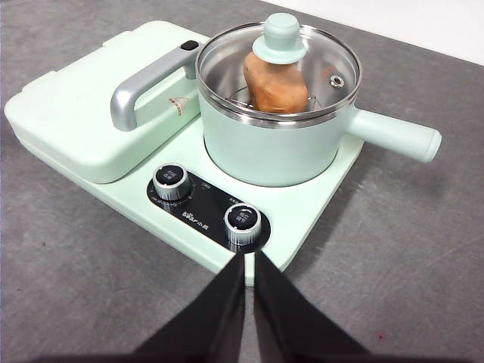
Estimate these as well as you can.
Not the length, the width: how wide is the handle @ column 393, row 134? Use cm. Approx. 2.9 cm
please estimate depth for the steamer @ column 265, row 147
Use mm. Approx. 306 mm
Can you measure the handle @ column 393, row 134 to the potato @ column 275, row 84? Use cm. Approx. 11.9 cm
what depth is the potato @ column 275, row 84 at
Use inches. Approx. 12.9 in
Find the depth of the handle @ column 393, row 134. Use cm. Approx. 31.5 cm
